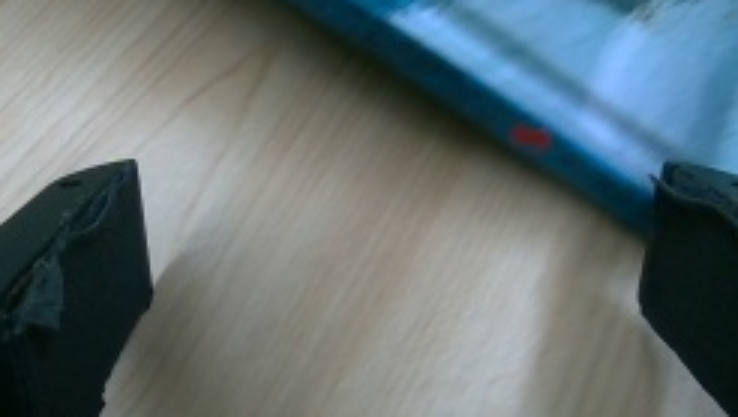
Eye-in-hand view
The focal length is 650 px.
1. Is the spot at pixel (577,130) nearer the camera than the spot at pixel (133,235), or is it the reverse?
spot at pixel (133,235)
